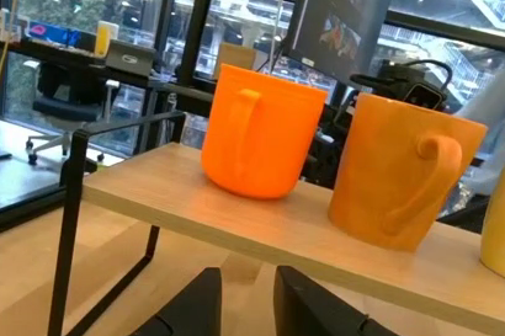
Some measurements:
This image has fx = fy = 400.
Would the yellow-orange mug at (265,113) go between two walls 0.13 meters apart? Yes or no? yes
